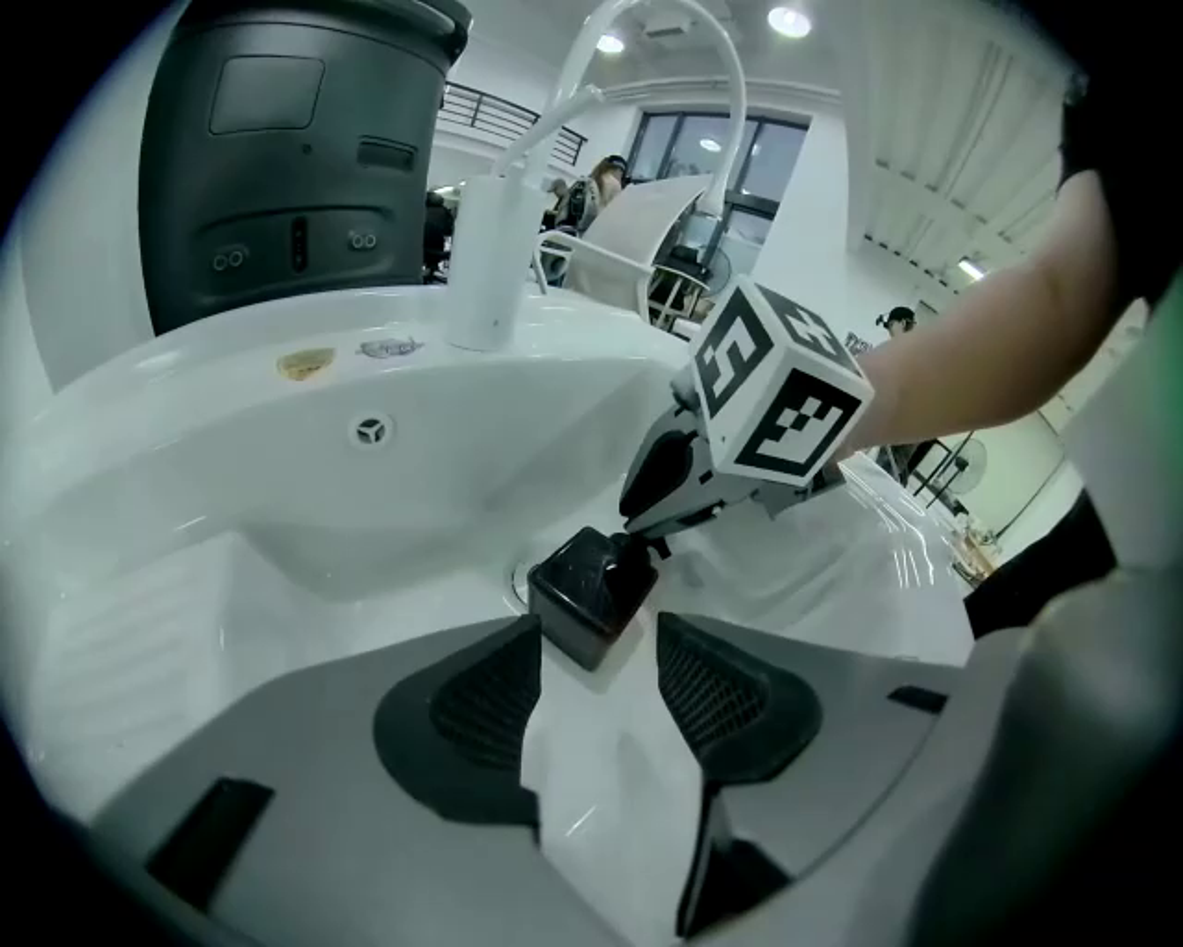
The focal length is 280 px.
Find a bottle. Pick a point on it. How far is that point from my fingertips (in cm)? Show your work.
Where the fingertips would meet: pixel (615, 607), depth ≈ 11.0 cm
Bottle: pixel (594, 585), depth ≈ 18.8 cm
Forward = object depth − fingertip depth = 18.8 − 11.0 = 7.8 cm
Right of the fingertips ≈ -0.9 cm
Down from the fingertips ≈ 2.1 cm
Straight-line distance = √(forward² + right² + down²) = √(7.8² + (-0.9)² + 2.1²) = 8.1 cm
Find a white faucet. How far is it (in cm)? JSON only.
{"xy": [487, 258], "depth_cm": 14.0}
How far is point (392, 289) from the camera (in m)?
0.169
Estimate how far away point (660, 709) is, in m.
0.183
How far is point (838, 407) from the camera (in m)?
0.101
